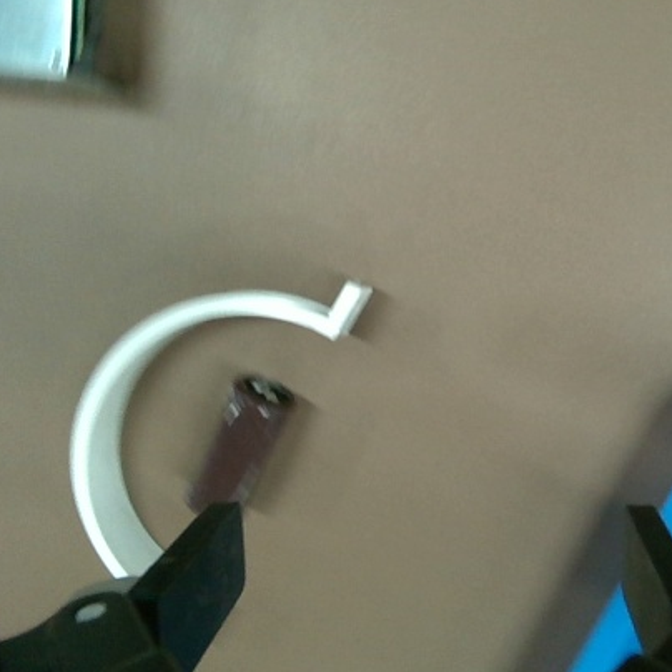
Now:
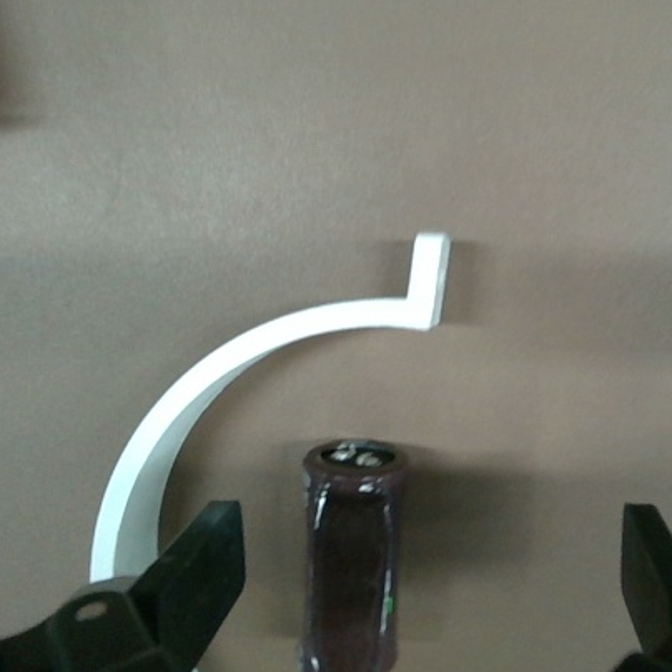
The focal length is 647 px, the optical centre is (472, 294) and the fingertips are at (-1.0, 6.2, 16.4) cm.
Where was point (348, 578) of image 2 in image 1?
[235, 458]
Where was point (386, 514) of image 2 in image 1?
[268, 432]
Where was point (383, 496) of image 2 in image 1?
[270, 422]
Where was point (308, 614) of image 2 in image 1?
[202, 470]
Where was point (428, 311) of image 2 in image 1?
[338, 329]
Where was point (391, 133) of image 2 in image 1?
[362, 210]
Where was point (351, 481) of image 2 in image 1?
[257, 407]
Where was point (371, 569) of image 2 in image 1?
[249, 458]
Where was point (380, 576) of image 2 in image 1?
[252, 464]
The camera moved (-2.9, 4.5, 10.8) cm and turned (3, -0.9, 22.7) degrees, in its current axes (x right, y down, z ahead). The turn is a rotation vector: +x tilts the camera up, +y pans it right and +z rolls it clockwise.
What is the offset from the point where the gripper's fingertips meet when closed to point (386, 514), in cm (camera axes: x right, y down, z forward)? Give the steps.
In image 1: (268, 432)
Lens distortion: small
Corrected for the turn = (268, 432) rotated by (-3, 0.9, -22.7) degrees = (352, 534)
Shift in x = 352 - 386 = -34 px
Pixels from centre = 352 - 472 = -120 px
Depth = (focal length * move right - pixels from centre * move ahead) / shift = (647 * (-2.9) - (-120) * 10.8) / (-34) = (-1876.3 - (-1296)) / (-34) = -580.3 / (-34) = 17.1 cm
Right of the camera = (x - centre x) * depth / focal length = (386 - 472) * 17.1 / 647 = -2.3 cm
Down from the camera = (y - centre y) * depth / focal length = (514 - 294) * 17.1 / 647 = 5.8 cm
From the fingertips = (right, down, depth) - fingertips = (-2.3, 5.8, 17.1) - (-1.0, 6.2, 16.4) = (-1.3, -0.4, 0.7) cm
Is that point where the fingertips would close? maybe
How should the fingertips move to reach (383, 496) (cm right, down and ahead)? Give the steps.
In image 1: (270, 422)
Lens distortion: small
Corrected for the turn = (270, 422) rotated by (-3, 0.9, -22.7) degrees = (350, 523)
Shift in x = 350 - 383 = -33 px
Pixels from centre = 350 - 472 = -122 px
Depth = (focal length * move right - pixels from centre * move ahead) / shift = (647 * (-2.9) - (-122) * 10.8) / (-33) = (-1876.3 - (-1317.6)) / (-33) = -558.7 / (-33) = 16.9 cm
Right of the camera = (x - centre x) * depth / focal length = (383 - 472) * 16.9 / 647 = -2.3 cm
Down from the camera = (y - centre y) * depth / focal length = (496 - 294) * 16.9 / 647 = 5.3 cm
From the fingertips = (right, down, depth) - fingertips = (-2.3, 5.3, 16.9) - (-1.0, 6.2, 16.4) = (-1.3, -0.9, 0.5) cm
Is that point where the fingertips would close? maybe
